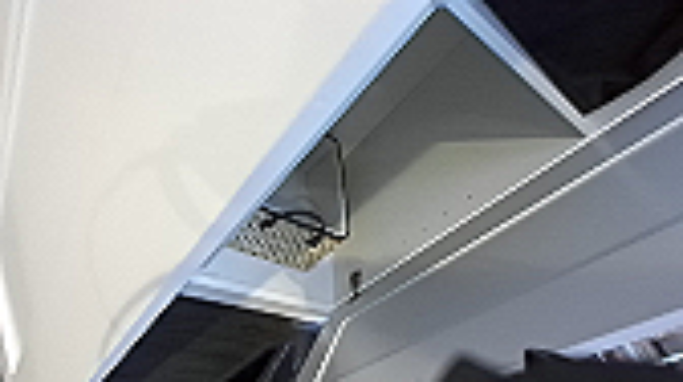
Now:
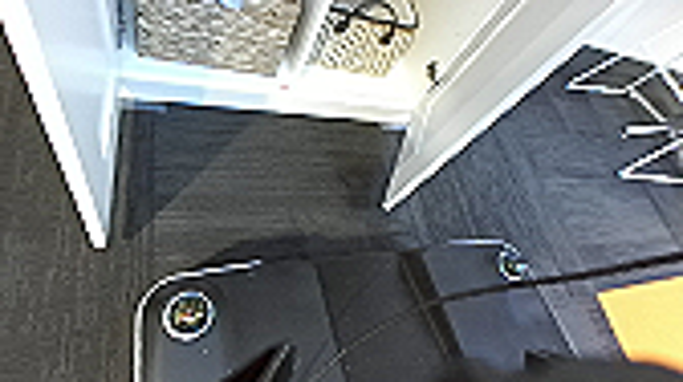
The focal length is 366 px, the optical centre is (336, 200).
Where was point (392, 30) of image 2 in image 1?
[319, 236]
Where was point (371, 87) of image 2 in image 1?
[290, 281]
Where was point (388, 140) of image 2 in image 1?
[296, 341]
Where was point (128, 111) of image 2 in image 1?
out of view
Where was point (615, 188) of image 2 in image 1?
out of view
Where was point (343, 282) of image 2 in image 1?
out of view
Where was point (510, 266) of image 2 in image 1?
out of view
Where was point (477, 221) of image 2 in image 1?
out of view
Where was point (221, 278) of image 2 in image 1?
out of view
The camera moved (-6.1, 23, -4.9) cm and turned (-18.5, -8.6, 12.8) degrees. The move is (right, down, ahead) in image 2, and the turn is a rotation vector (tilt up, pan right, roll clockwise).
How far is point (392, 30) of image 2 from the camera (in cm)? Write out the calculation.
In image 1: (319, 236)
Lens distortion: small
Without the rotation = (319, 236) rotated by (18.5, 8.6, -12.8) degrees = (369, 114)
Shift in y = 114 - 30 = 84 px
Pixels from centre = 114 - 200 = -86 px
Depth = (focal length * move down - pixels from centre * move ahead) / shift = (366 * 23 - (-86) * (-4.9)) / 84 = (8418 - 421.4) / 84 = 7996.6 / 84 = 95.2 cm
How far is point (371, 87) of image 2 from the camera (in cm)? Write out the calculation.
In image 1: (290, 281)
Lens distortion: small
Without the rotation = (290, 281) rotated by (18.5, 8.6, -12.8) degrees = (351, 164)
Shift in y = 164 - 87 = 77 px
Pixels from centre = 164 - 200 = -36 px
Depth = (focal length * move down - pixels from centre * move ahead) / shift = (366 * 23 - (-36) * (-4.9)) / 77 = (8418 - 176.4) / 77 = 8241.6 / 77 = 107.0 cm
